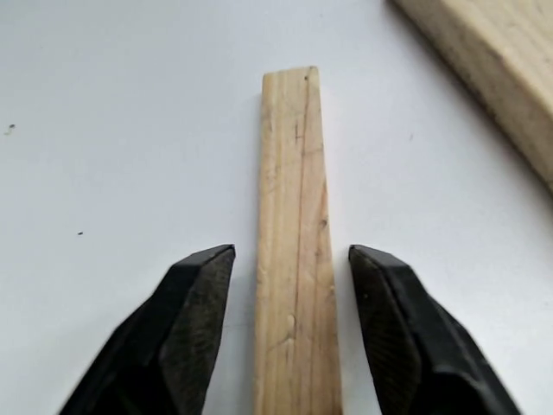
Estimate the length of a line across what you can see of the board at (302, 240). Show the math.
Actual span ≈ 2.7 cm
Endpoints: (258, 240), (329, 240)
Span in pixels = 329 - 258 = 71 px
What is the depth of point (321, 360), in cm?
8.2
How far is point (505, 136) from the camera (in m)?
0.110
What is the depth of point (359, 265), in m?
0.090
